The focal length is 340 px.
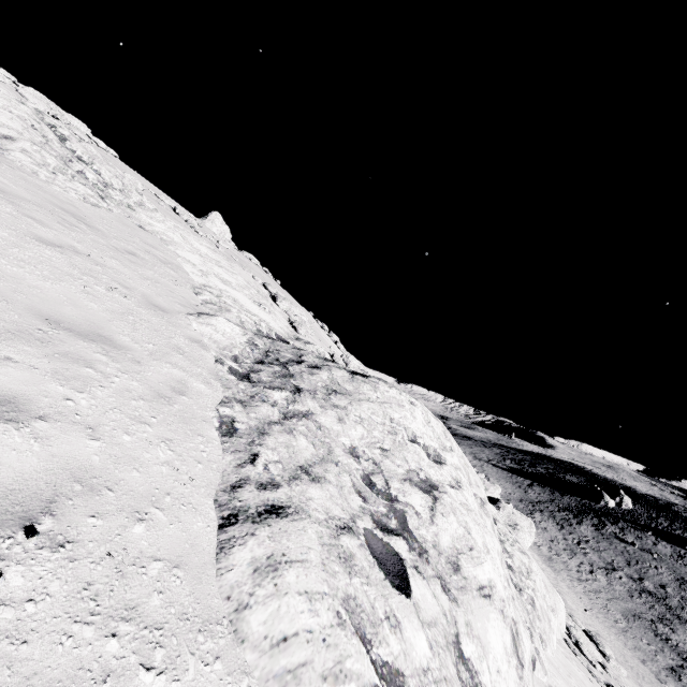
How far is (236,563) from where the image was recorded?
3469mm

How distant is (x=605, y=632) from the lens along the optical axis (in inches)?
944

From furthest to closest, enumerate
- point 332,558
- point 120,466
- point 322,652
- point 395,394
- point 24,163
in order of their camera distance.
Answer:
point 24,163
point 395,394
point 332,558
point 120,466
point 322,652

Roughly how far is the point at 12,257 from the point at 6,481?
15.0 feet

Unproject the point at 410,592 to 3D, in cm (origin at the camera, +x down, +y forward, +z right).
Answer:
(337, 466, 91)

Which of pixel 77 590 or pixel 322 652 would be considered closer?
pixel 77 590

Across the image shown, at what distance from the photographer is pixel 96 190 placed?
12.3 metres

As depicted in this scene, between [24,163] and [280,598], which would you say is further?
[24,163]

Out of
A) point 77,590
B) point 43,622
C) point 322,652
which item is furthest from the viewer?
point 322,652

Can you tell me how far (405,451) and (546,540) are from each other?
147 feet

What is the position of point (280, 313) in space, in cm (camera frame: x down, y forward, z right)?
(-145, 1691, -309)

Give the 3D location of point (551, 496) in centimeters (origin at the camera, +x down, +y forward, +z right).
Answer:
(2494, 5600, 3386)

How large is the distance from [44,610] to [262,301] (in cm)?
1389

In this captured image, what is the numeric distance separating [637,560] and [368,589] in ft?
182

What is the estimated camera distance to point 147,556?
3.01 meters

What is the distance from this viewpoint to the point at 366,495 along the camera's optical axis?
6.00 m

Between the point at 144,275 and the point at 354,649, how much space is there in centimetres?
883

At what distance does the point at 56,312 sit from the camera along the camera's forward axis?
4.97 meters

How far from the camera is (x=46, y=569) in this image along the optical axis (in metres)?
2.44

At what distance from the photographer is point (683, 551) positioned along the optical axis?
44.6m

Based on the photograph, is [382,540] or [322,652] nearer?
[322,652]

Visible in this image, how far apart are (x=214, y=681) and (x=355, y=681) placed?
132 cm

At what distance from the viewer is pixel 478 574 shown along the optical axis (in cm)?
605
